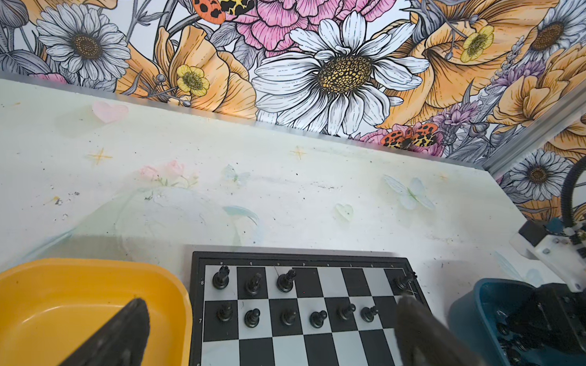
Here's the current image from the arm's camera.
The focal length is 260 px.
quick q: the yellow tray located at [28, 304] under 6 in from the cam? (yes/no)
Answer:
no
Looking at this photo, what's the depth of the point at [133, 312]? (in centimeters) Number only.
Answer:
8.6
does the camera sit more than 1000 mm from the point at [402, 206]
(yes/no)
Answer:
no
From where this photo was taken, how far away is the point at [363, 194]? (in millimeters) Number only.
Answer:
520
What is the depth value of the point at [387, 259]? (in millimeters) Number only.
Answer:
416
